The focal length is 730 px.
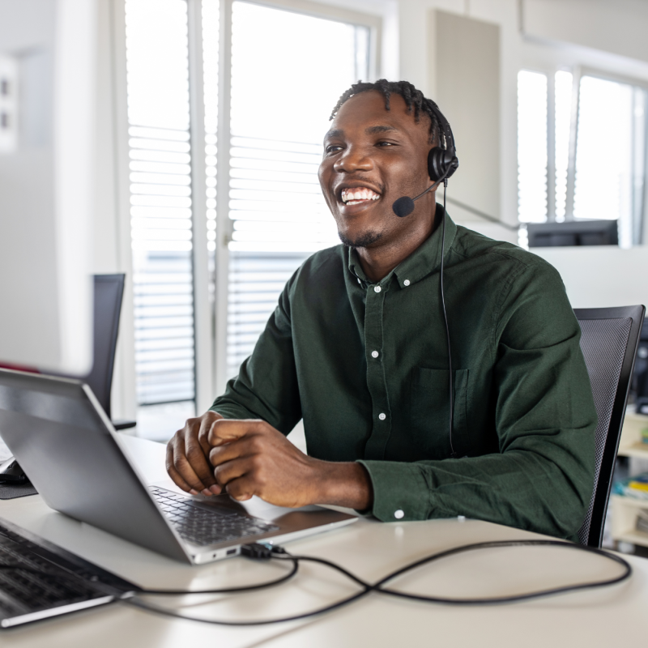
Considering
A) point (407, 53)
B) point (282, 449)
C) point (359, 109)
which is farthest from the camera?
point (407, 53)

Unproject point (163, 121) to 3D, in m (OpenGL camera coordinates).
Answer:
(-0.72, 0.90, -3.26)

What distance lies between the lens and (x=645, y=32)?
512 cm

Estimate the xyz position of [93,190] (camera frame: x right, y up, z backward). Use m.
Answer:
(-0.12, 0.07, -0.38)

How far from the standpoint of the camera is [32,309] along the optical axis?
1.27 ft

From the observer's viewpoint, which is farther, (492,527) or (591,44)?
(591,44)

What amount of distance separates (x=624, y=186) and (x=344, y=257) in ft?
15.5

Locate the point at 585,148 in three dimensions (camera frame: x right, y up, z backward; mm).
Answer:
(1849, 1241, -5184)

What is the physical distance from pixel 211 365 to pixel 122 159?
3.32 ft

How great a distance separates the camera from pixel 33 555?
757mm

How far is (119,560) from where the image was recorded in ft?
2.52

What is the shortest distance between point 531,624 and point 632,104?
5.73 meters

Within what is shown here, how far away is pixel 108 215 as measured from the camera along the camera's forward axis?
3.08 m

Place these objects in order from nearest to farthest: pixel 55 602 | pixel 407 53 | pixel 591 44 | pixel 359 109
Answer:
pixel 55 602 → pixel 359 109 → pixel 407 53 → pixel 591 44

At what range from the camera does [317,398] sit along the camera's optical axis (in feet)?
4.58

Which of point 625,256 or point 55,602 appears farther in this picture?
point 625,256

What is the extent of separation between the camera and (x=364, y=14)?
389 cm

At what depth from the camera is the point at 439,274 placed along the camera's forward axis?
1.32 m

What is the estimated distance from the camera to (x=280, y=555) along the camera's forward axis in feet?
2.53

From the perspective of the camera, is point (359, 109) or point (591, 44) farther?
point (591, 44)

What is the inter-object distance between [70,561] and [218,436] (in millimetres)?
240

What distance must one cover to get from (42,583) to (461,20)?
399cm

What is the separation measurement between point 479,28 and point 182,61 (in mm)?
1778
